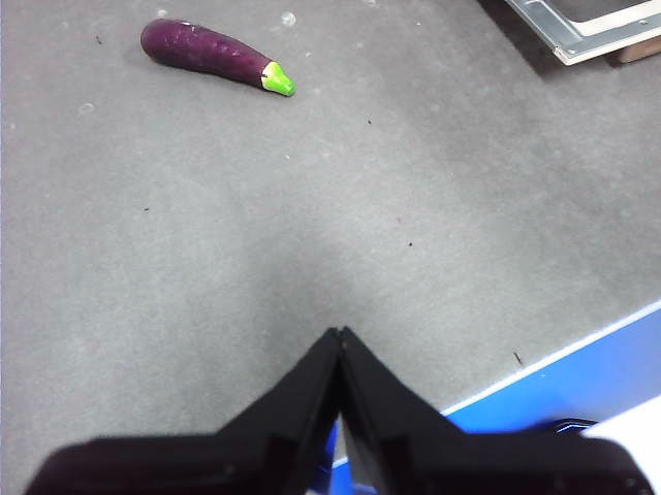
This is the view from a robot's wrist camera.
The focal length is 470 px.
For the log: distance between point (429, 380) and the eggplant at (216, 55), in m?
0.351 m.
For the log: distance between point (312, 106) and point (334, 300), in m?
0.199 m.
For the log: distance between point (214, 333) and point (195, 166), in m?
0.161 m.
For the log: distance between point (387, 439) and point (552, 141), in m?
0.405 m.
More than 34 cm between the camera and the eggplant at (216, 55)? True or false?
True.
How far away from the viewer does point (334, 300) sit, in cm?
36.0 cm.
